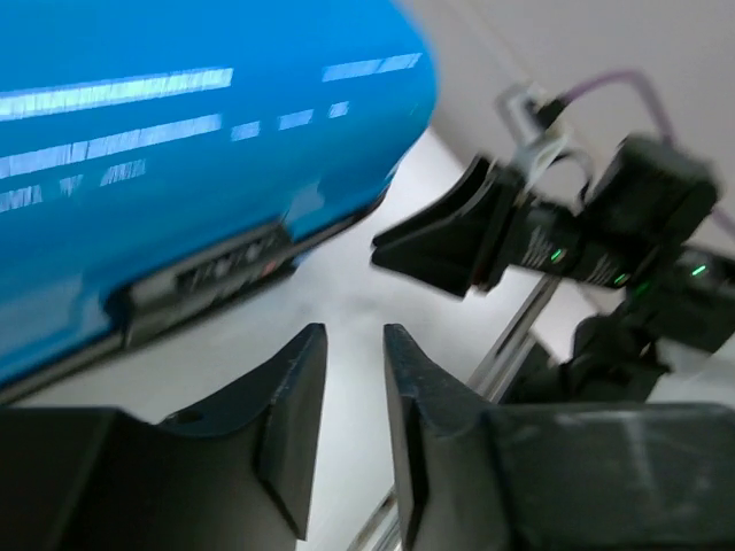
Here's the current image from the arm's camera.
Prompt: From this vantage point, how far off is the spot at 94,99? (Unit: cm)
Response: 12.7 cm

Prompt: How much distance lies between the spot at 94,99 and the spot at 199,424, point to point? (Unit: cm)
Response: 10.8 cm

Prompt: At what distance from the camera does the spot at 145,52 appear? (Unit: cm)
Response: 14.1 cm

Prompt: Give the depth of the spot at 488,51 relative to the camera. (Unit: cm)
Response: 66.3 cm

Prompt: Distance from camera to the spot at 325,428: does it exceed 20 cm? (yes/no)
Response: yes

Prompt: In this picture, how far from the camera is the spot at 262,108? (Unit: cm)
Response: 16.9 cm

